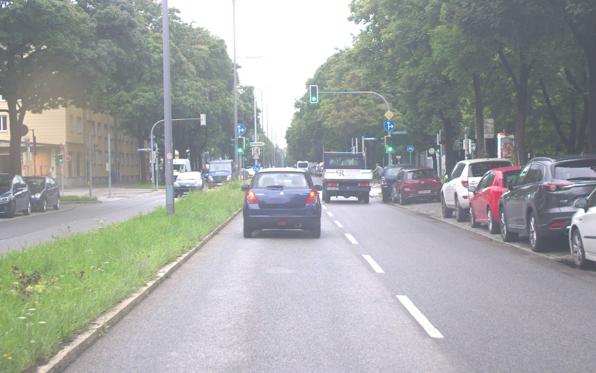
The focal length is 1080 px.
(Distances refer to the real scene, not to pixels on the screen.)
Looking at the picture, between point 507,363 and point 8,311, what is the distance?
3.89m

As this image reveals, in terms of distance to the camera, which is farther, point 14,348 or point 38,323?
point 38,323

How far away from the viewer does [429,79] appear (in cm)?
4481

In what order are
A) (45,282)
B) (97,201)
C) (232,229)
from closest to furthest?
(45,282), (232,229), (97,201)

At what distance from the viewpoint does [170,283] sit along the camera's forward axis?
1375cm

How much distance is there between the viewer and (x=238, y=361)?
8.65m

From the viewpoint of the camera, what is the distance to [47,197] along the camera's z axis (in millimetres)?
43962

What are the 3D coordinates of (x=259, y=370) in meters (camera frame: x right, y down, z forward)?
(-0.29, 1.38, 8.20)

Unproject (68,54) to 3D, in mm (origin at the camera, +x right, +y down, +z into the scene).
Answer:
(-11051, -6327, 51895)

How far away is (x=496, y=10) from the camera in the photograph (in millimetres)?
23231

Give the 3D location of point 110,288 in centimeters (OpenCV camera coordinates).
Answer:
(-186, 100, 1069)

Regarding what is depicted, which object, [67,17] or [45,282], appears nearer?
[45,282]

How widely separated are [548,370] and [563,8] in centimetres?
1652

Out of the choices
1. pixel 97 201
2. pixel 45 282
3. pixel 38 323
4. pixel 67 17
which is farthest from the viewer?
pixel 97 201

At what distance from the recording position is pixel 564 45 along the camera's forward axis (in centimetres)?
3140

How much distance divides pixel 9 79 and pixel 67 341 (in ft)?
135

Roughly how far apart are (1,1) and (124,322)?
113 ft

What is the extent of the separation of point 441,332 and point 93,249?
222 inches

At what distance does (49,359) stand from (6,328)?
15.8 inches

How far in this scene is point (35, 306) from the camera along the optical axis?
28.8ft

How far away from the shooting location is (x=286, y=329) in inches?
404

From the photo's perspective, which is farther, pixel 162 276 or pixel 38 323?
pixel 162 276

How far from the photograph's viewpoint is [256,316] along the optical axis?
11.1 metres
